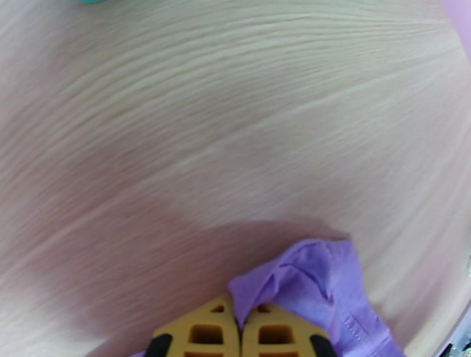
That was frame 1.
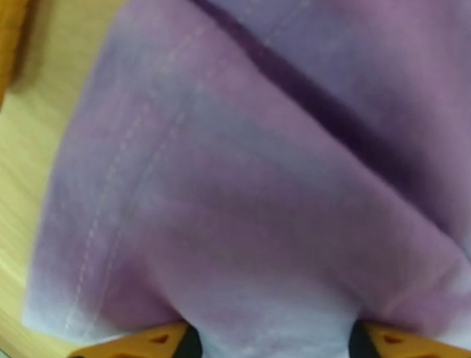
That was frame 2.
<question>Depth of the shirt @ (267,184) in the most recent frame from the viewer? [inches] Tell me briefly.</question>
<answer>2.8 in or so.</answer>
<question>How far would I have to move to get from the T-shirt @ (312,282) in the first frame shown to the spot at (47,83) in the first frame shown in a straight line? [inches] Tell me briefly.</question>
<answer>Close to 5.5 in.</answer>
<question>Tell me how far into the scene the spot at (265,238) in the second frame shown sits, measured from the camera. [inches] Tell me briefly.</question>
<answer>Approximately 3.0 in.</answer>
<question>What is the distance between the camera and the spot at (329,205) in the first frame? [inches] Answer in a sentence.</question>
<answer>I'd say 4.1 in.</answer>
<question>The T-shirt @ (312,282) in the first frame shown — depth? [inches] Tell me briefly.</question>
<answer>Around 3.8 in.</answer>
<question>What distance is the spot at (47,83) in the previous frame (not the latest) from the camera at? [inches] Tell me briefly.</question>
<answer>Approximately 2.7 in.</answer>
